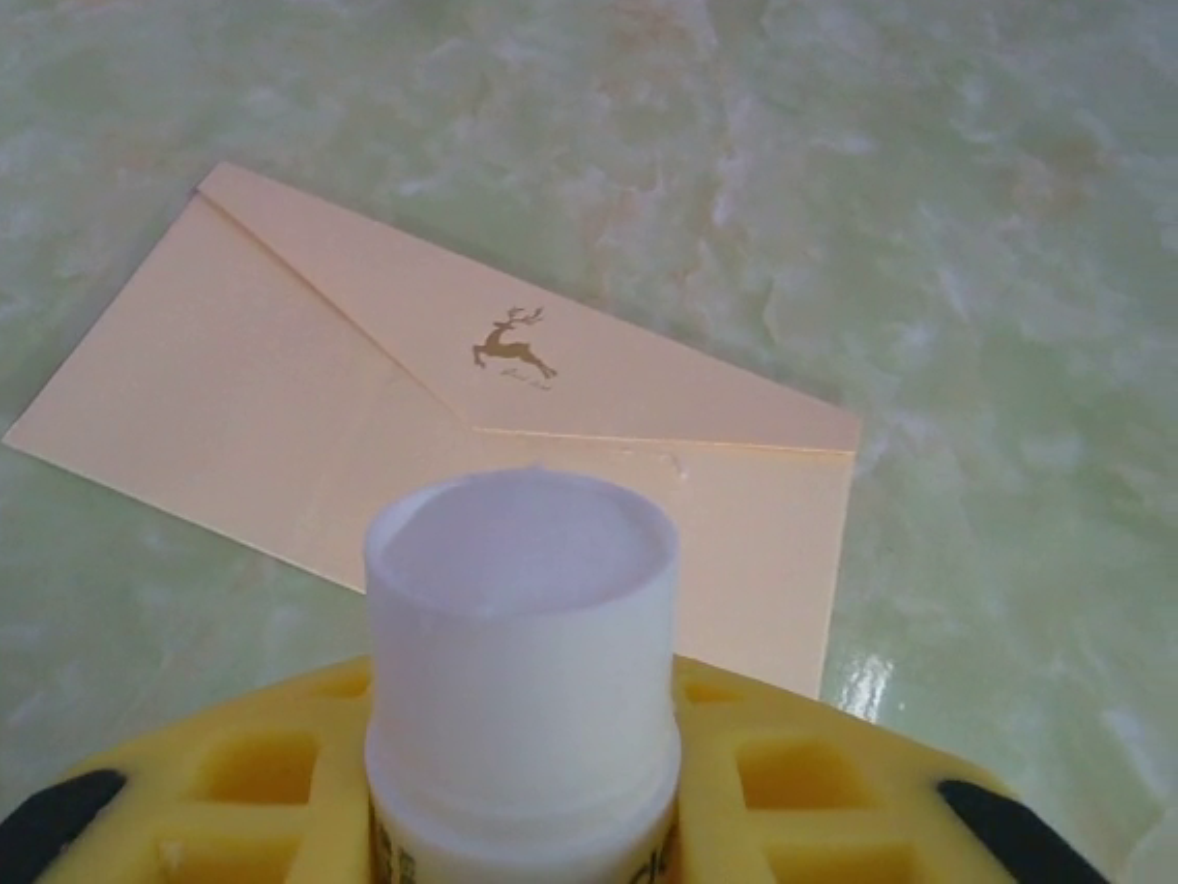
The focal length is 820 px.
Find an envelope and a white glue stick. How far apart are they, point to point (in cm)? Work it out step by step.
Envelope: at (301, 365), depth ~ 23.2 cm
White glue stick: at (522, 754), depth ~ 5.6 cm
Gap across the image ~ 6.9 cm
Depth gap = 23.2 - 5.6 = 17.6 cm
Total distance = sqrt(gap across the image**2 + depth gap**2) = sqrt(6.9**2 + 17.6**2) = 18.9 cm
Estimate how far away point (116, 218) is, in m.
0.247
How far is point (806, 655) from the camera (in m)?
0.218
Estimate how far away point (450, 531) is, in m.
0.062
